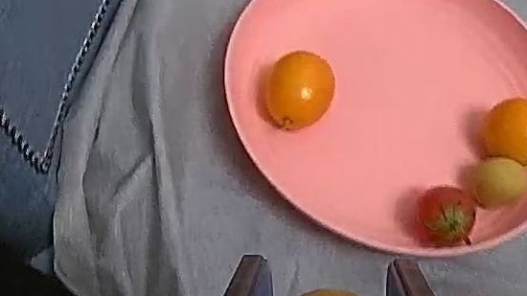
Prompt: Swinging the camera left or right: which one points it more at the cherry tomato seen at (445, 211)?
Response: right

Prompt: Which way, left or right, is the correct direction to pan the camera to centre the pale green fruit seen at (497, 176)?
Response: right

